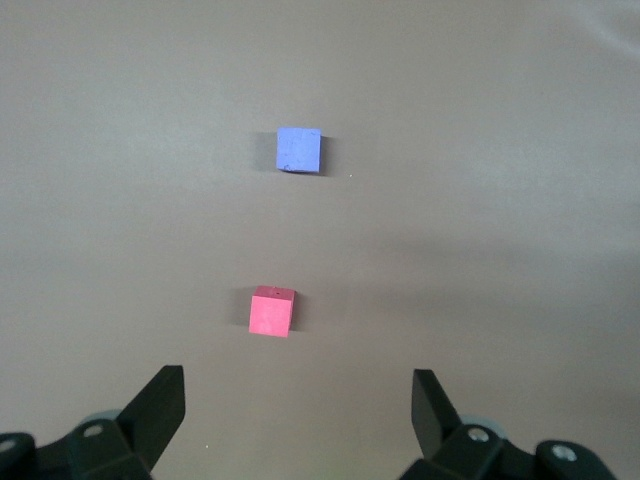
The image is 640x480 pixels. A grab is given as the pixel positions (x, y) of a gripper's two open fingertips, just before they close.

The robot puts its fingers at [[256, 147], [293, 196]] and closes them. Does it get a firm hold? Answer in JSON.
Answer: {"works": false, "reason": "slips"}

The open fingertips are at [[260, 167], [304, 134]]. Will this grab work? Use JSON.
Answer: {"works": false, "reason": "finger_hits_object"}

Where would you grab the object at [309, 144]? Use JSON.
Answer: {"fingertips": [[272, 151], [326, 153]]}

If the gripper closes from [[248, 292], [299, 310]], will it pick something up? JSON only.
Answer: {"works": true}

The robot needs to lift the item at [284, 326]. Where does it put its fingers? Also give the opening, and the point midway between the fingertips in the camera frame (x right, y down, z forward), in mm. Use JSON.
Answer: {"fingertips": [[247, 306], [297, 312]], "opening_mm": 80, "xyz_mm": [-80, 104, 617]}

